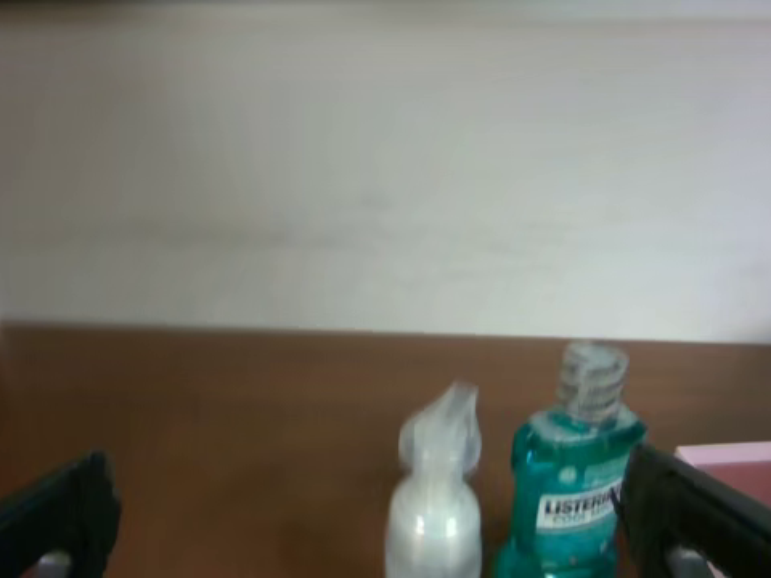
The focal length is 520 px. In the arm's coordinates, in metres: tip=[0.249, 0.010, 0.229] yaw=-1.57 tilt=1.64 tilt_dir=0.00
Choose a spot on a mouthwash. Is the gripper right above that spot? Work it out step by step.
Mouthwash: at (574, 442)
Spot straight below the gripper: below the picture
Offset right in the picture ≈ 0.106 m
Offset up in the picture ≈ 0.146 m
Picture right, in the arm's axes = (cos(yaw), sin(yaw)) = (cos(-1.57), sin(-1.57)) = (0.001, -1.000)
Picture up, in the arm's axes = (-sin(yaw), cos(yaw)) = (1.000, 0.001)
Move = offset right · picture right + offset up · picture up = 0.106 · (0.001, -1.000) + 0.146 · (1.000, 0.001) = (0.146, -0.106) m
Goal = tip + move = (0.249, 0.010) + (0.146, -0.106) = (0.395, -0.096) m
Length of the move = √(0.146² + (-0.106)²) = 0.180 m
Lined up (within 0.02 m)? 0.180 ≥ 0.02, so no
